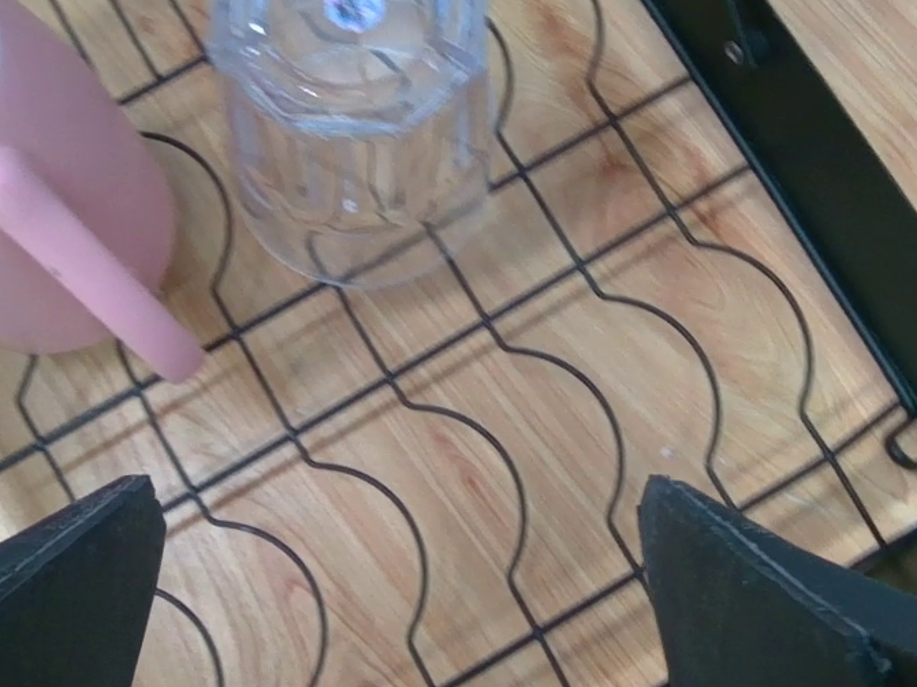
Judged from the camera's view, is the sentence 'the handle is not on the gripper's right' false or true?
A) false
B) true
B)
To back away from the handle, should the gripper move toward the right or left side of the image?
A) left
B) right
B)
